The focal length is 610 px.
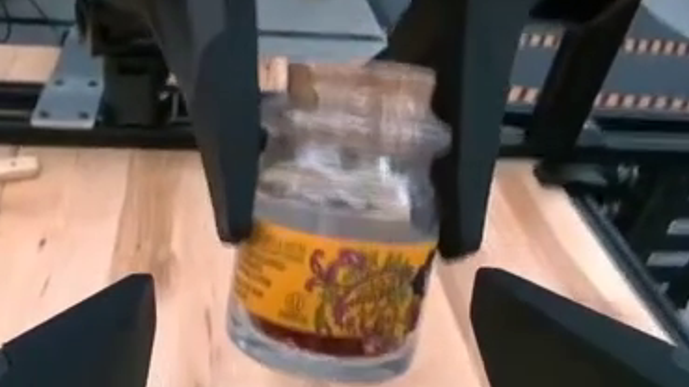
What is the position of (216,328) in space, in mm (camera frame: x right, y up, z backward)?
(-78, -82, -360)

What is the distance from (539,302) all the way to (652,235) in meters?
0.659

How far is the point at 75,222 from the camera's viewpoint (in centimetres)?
40.9

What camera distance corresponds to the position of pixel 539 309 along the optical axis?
91mm

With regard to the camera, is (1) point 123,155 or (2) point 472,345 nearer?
(2) point 472,345

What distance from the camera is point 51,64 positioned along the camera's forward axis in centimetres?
57.4

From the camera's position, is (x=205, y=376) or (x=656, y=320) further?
(x=656, y=320)

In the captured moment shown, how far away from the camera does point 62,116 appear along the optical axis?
46.7 centimetres

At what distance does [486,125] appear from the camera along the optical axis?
0.128m

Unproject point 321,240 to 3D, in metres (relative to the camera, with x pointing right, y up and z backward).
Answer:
(-0.005, -0.009, -0.110)

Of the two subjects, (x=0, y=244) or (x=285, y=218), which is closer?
(x=285, y=218)

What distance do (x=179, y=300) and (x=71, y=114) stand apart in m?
0.205

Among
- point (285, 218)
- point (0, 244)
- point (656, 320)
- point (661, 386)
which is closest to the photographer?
point (661, 386)

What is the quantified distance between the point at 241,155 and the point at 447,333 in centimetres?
30.7

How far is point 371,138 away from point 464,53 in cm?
3.1

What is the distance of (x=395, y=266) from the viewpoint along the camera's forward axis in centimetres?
11.4

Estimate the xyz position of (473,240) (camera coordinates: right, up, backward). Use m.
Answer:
(0.025, -0.009, -0.124)

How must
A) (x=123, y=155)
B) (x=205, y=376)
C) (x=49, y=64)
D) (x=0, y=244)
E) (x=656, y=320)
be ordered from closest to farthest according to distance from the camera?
(x=205, y=376) → (x=0, y=244) → (x=656, y=320) → (x=123, y=155) → (x=49, y=64)

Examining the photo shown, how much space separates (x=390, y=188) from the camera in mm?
113

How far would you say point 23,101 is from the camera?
1.611 feet

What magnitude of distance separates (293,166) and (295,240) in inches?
0.54

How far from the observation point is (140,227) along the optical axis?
417 mm

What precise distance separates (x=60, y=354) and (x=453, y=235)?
0.080 metres
